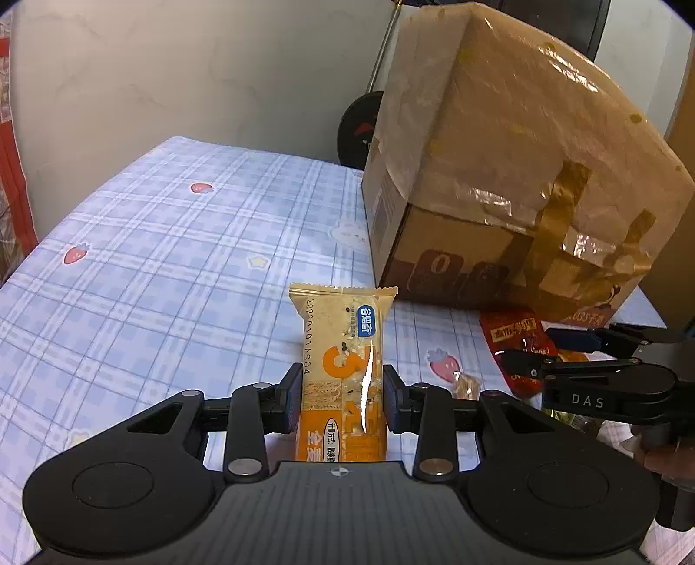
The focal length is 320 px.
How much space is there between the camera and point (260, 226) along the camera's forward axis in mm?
292

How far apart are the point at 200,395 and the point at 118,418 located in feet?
0.325

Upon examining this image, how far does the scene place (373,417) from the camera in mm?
126

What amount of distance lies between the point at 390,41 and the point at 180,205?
4.776ft

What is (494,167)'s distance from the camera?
17.5 centimetres

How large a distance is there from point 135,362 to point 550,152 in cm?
29.1

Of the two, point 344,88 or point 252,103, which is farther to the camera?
point 344,88

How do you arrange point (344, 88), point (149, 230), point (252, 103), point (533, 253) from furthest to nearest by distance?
point (344, 88), point (252, 103), point (149, 230), point (533, 253)

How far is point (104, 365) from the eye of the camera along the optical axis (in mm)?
156

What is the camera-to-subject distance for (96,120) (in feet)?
1.963

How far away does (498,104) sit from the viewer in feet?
0.482

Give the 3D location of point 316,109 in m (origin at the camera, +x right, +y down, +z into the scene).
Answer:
(-0.108, -0.762, 1.189)

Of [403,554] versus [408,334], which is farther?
[408,334]

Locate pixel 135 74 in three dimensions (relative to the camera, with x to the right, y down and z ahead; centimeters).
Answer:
(-57.1, -60.5, 60.1)

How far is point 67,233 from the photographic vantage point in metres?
0.226

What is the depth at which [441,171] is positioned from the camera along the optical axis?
0.181 m

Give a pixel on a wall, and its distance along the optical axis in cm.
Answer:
(173, 65), 67.0 cm

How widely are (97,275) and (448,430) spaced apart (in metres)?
0.259

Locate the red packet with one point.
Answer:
(516, 343)
